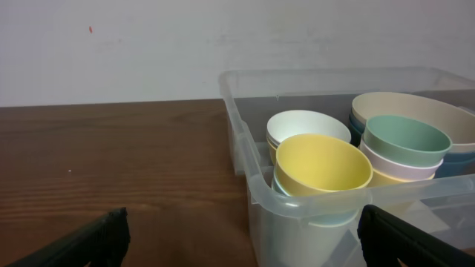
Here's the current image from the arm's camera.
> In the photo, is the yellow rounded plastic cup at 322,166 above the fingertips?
Yes.
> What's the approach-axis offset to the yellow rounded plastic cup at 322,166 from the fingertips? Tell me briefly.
Around 119 mm to go.
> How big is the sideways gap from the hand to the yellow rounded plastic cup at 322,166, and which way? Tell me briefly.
Around 79 mm right.
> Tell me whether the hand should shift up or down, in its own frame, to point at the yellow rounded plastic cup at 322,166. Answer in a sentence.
Go down.
